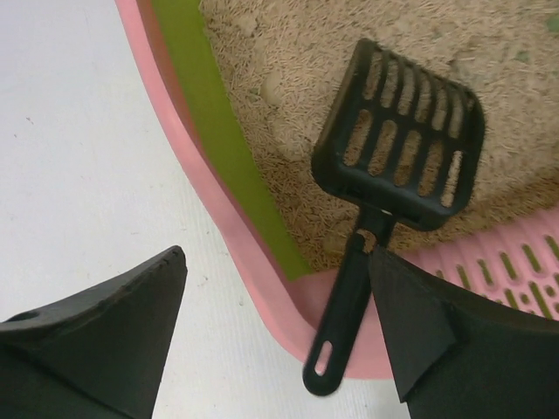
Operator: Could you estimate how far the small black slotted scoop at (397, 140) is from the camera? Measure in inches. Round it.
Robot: It's roughly 8 in from the lens.
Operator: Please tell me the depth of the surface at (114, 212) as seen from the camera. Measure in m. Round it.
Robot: Looks like 0.36 m.
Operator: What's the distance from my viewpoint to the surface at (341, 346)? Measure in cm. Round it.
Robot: It's roughly 20 cm from the lens.
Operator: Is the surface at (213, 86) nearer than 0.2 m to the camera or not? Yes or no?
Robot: No.
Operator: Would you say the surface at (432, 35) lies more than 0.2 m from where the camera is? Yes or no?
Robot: Yes.
